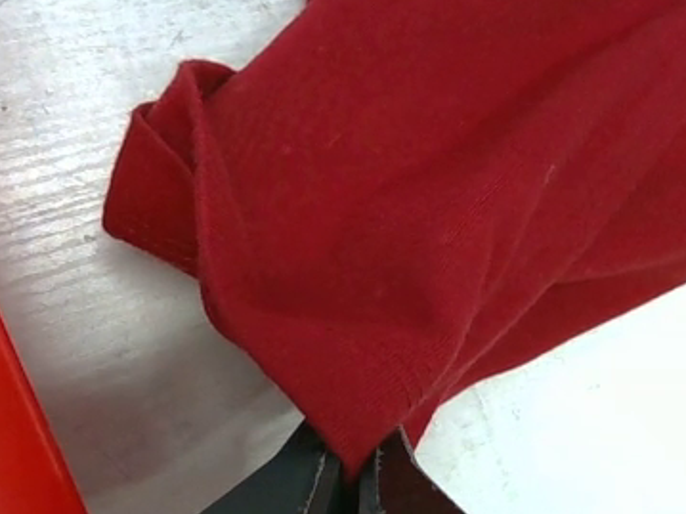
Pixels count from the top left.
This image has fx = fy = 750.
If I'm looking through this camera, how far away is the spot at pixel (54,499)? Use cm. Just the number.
10.7
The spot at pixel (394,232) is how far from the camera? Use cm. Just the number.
17.1
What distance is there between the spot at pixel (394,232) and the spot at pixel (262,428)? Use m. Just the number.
0.065
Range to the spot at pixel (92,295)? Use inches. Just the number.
7.3
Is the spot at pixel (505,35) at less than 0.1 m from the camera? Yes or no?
No.
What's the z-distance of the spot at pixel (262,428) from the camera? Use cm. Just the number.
19.5
